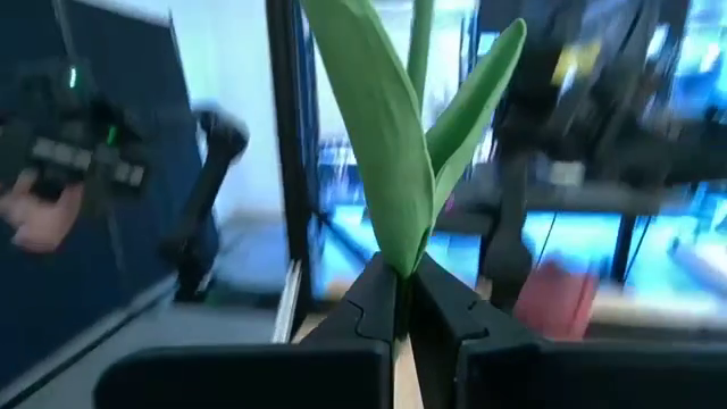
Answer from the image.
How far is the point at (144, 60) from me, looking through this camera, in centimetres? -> roughly 210.6 cm
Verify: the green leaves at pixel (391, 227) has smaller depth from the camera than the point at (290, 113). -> yep
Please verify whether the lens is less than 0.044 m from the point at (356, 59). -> nope
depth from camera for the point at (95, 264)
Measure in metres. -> roughly 2.075 m
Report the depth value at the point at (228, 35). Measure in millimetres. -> roughly 2796 mm
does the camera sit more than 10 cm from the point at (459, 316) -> nope
